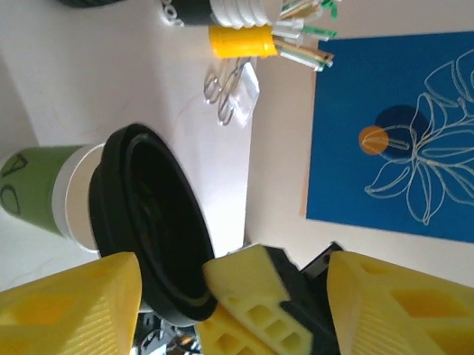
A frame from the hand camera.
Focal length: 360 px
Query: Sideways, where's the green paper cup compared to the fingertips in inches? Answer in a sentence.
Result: To line the gripper up with the green paper cup, it needs to move 5.6 in to the left.
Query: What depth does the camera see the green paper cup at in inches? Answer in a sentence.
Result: The green paper cup lies at roughly 10.3 in from the camera.
